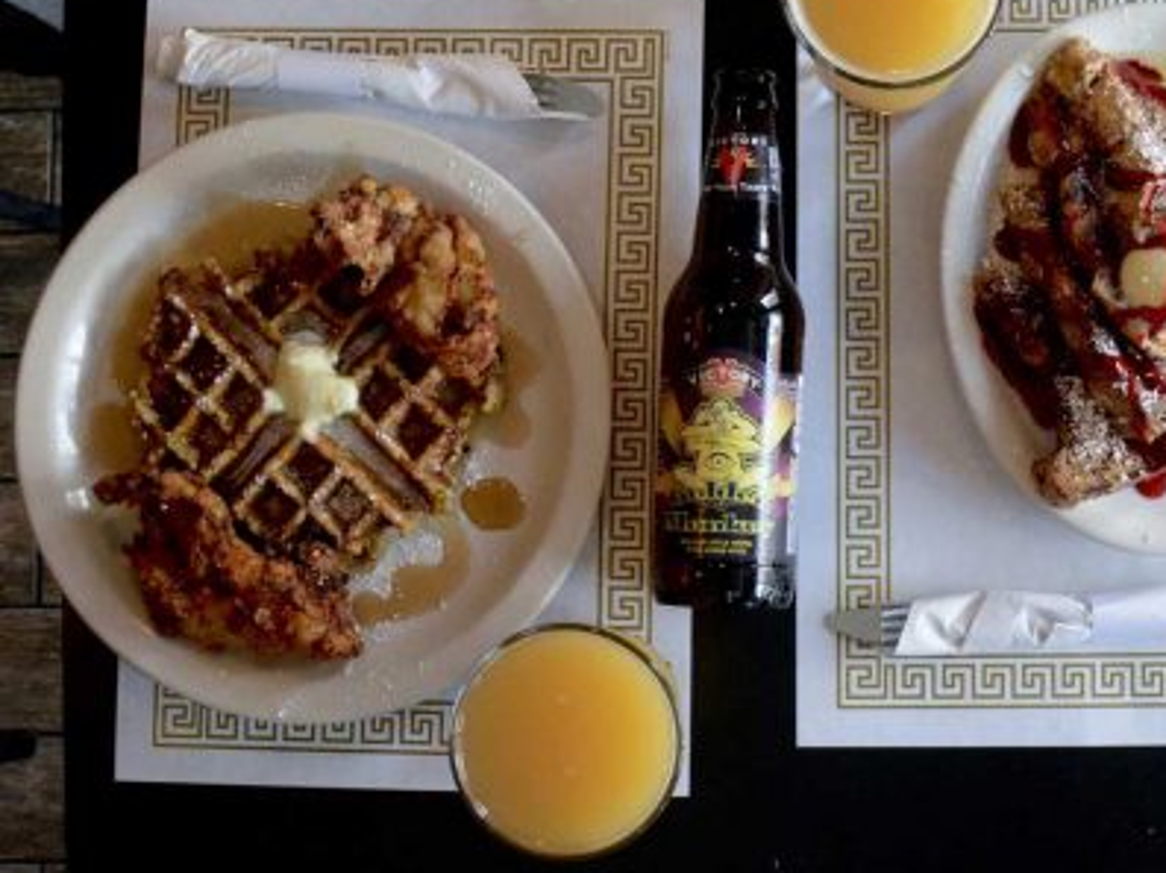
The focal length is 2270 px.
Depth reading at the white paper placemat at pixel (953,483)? About 101.7 centimetres.
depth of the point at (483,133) About 102.8 centimetres.
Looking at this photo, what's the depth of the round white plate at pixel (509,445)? About 101.4 centimetres.
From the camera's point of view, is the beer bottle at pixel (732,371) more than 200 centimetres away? No.
